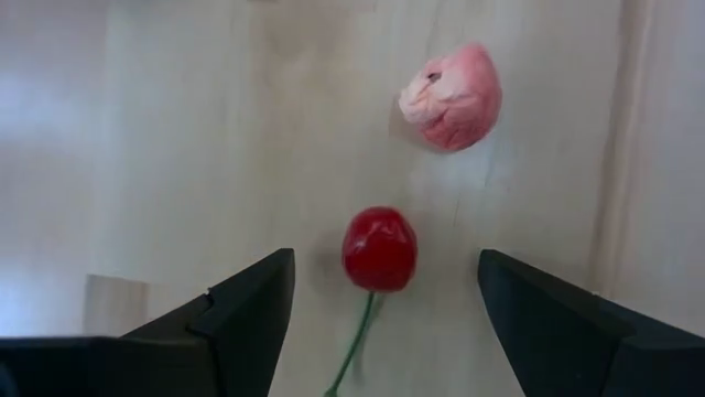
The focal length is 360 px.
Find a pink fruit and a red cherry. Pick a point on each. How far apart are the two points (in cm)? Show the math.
Pink fruit: pixel (453, 96), depth ≈ 9.1 cm
Red cherry: pixel (380, 248), depth ≈ 9.7 cm
Gap in the image plane ≈ 4.4 cm
Depth gap = 9.7 - 9.1 = 0.6 cm
Total distance = √(gap in the image plane² + depth gap²) = √(4.4² + 0.6²) = 4.4 cm
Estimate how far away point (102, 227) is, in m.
0.121
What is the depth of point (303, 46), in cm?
11.3
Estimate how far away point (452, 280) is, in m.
0.114
